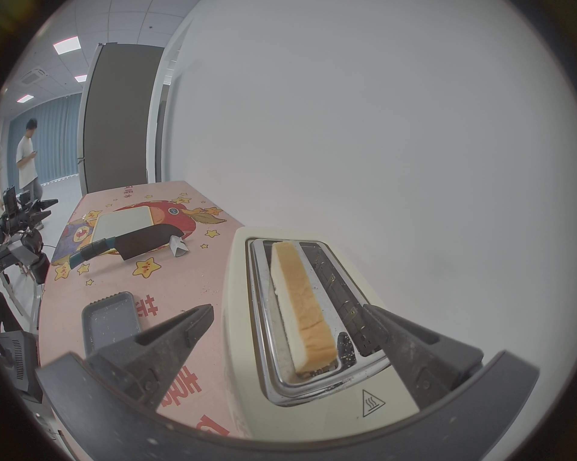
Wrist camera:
> Between the spot at (218, 271) and the spot at (358, 184), what's closest to the camera? Reply in plain English.
I'd say the spot at (358, 184).
> distance from camera to the spot at (335, 212) in m? Reply in plain English.
Looks like 0.294 meters.
> From the camera, how far is the spot at (350, 205) in m? Reply in plain English.
About 0.272 meters.
